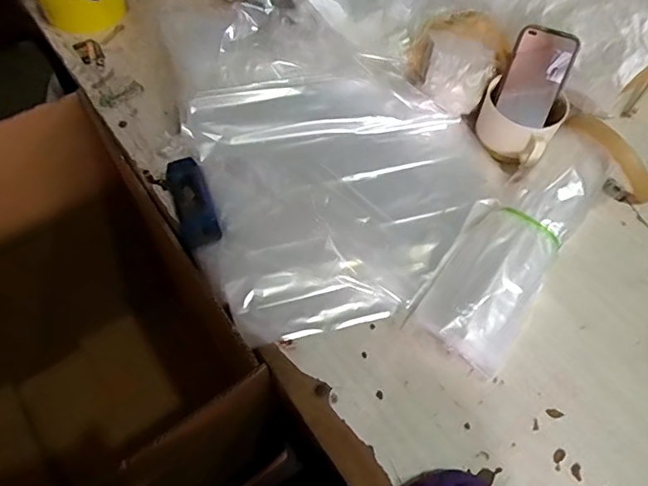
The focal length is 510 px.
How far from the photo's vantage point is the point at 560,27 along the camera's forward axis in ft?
2.315

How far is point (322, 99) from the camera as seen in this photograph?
740 millimetres

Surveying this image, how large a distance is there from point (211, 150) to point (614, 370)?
56.9cm

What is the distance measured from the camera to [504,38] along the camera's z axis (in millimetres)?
726

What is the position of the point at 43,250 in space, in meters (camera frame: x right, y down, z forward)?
(-0.510, 0.014, 0.928)

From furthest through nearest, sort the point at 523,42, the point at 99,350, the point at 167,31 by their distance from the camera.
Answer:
the point at 99,350, the point at 167,31, the point at 523,42

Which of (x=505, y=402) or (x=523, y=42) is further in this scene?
(x=523, y=42)

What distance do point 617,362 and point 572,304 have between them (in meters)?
0.080

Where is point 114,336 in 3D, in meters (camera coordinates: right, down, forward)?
(-0.495, 0.220, 1.204)

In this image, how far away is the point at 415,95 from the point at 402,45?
0.071 meters

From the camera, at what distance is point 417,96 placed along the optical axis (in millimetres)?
734

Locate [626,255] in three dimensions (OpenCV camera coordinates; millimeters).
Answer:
(390, 17, 657)

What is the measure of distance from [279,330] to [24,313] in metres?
0.694

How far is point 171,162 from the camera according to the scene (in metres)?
0.692

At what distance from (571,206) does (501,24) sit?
0.291 meters

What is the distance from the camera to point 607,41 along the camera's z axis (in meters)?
0.680

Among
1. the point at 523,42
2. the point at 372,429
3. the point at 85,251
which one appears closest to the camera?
the point at 372,429

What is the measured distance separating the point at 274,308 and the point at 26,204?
494mm

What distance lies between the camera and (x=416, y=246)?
638 mm

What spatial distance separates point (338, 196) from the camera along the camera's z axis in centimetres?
66.1

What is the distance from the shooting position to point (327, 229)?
63.2 cm

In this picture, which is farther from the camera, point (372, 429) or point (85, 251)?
point (85, 251)
